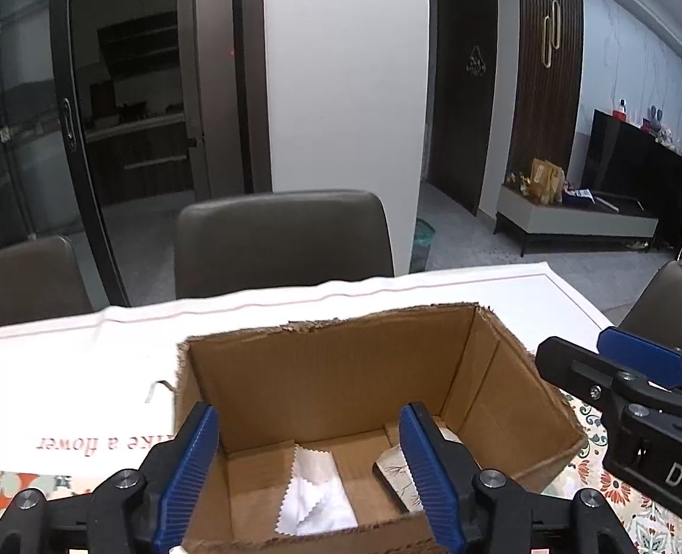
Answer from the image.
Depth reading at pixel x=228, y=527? ~22.0 cm.
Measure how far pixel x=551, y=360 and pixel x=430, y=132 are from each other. ~363.7 cm.
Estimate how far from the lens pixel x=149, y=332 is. ~45.2 cm.
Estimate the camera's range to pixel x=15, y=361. ~37.4 cm.
